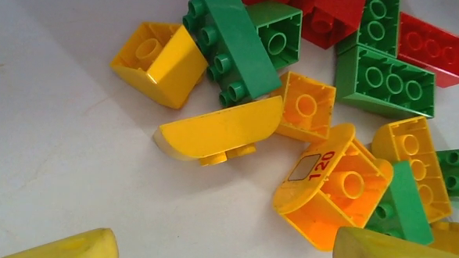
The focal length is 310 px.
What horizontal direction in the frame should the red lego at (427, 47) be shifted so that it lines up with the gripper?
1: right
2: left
2
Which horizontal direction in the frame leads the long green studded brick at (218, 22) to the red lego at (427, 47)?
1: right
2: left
1
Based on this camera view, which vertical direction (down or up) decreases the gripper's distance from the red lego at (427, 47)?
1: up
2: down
1
